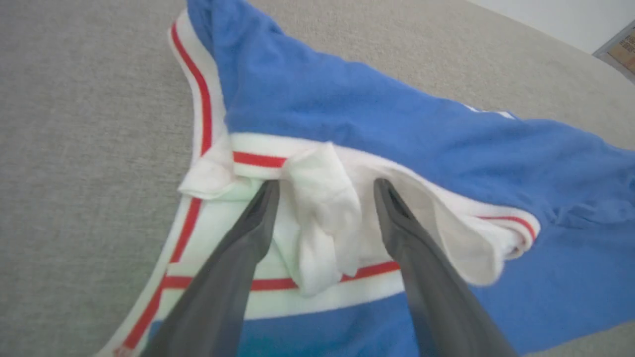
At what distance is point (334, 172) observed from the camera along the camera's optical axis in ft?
0.330

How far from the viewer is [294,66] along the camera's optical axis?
0.401ft

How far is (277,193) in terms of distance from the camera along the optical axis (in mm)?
102

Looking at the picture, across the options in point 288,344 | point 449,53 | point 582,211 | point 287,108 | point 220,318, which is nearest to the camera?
point 220,318

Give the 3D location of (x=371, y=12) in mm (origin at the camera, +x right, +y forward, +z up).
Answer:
(49, 209, 138)

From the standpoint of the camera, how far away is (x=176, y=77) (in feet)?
0.430

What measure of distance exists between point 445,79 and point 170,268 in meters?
0.220

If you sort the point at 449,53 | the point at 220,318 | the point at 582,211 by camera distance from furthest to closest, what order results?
the point at 449,53
the point at 582,211
the point at 220,318

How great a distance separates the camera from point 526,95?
217mm

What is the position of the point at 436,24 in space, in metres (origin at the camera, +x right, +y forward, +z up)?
(0.119, 0.234, 0.143)

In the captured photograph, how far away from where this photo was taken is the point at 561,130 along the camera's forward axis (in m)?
0.164

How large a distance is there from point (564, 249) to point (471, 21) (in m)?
0.248

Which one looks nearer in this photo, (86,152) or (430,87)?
(86,152)

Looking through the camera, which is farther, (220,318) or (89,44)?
(89,44)

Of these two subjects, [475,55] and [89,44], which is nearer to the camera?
[89,44]

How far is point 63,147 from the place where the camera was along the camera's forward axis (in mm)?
103

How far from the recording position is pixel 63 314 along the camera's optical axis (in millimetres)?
83

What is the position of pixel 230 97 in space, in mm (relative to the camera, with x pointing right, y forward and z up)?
(-43, 122, 36)

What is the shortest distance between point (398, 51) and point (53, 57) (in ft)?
0.723

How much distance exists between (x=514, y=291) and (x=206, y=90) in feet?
0.647

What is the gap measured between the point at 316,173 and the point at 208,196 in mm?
49

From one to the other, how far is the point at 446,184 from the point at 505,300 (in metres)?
0.066

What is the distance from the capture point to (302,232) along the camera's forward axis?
10.4cm
